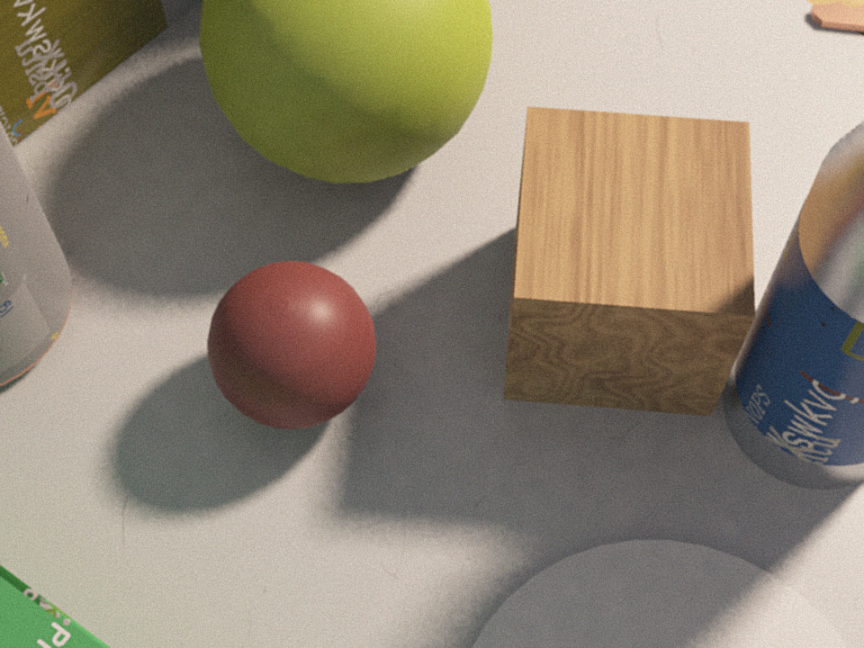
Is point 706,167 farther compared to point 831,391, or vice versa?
point 706,167

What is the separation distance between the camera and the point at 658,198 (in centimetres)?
29.4

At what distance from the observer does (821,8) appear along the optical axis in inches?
15.12

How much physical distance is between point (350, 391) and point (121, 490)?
0.062m

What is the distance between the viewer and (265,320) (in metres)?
0.294

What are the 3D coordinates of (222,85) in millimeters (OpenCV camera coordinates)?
(-51, -58, 322)

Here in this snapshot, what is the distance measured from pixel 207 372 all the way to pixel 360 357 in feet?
0.164

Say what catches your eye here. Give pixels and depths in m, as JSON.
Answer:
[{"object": "block", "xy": [630, 261], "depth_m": 0.287}]

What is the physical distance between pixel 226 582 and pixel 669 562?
4.04 inches

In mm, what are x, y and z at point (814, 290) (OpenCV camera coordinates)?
(74, -7, 256)

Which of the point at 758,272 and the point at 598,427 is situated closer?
the point at 598,427

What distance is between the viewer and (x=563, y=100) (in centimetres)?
37.2

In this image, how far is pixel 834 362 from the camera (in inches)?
10.44

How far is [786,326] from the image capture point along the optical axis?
27.3cm

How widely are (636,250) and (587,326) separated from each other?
0.020 m

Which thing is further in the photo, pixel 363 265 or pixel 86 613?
pixel 363 265

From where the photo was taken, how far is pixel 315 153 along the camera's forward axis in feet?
1.054

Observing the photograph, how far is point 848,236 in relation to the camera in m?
0.239
